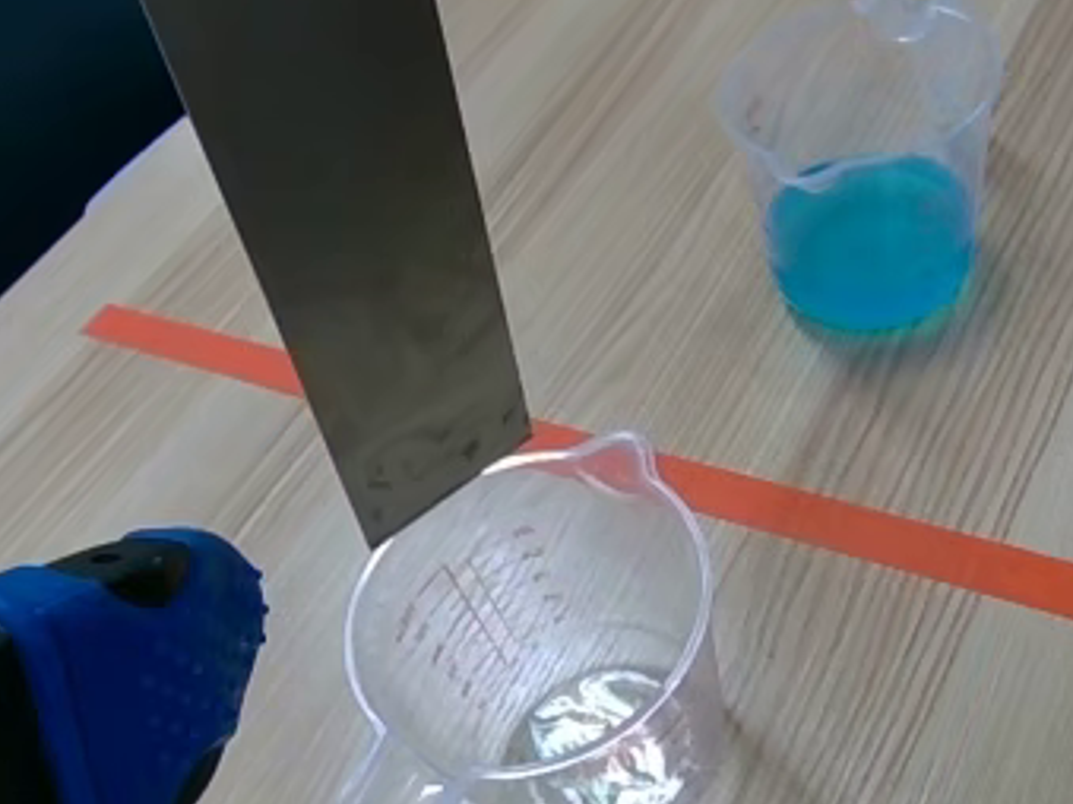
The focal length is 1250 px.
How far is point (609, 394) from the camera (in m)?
0.467
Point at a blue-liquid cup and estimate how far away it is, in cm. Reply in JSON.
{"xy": [853, 109], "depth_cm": 46.9}
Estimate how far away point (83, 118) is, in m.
0.703
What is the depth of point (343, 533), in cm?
45.4
